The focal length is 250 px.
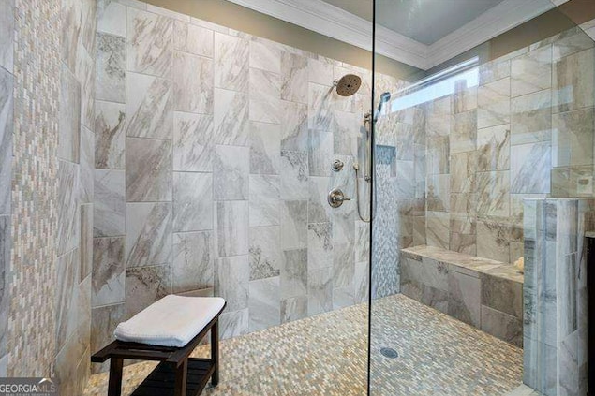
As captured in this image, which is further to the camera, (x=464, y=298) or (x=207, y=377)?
(x=464, y=298)

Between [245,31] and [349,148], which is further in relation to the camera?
[349,148]

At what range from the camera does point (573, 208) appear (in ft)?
4.15

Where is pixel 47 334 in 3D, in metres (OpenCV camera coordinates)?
(-0.86, 0.47, 0.85)

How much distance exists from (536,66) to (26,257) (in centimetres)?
284

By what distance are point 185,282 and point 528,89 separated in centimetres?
265

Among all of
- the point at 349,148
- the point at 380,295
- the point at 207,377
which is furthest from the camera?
the point at 349,148

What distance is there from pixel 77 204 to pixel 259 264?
110cm

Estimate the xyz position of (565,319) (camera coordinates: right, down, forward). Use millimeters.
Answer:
(1312, 597, 1202)

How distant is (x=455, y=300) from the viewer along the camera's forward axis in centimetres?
178

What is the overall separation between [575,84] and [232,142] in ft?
7.37

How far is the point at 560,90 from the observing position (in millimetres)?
1592

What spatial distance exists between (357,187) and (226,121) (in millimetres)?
1224

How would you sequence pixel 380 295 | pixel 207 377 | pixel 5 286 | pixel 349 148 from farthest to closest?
1. pixel 349 148
2. pixel 380 295
3. pixel 207 377
4. pixel 5 286

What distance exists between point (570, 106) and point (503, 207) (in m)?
0.73

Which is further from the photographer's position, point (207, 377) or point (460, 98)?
point (460, 98)

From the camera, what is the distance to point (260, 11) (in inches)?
70.7

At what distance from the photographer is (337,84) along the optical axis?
6.68 ft

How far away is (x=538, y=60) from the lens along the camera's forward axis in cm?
168

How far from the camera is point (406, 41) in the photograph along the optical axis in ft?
6.01

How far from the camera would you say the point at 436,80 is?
6.47ft

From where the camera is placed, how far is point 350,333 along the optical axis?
1.80 meters

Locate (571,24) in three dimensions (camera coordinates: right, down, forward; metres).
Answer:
(1.77, -1.12, 1.59)
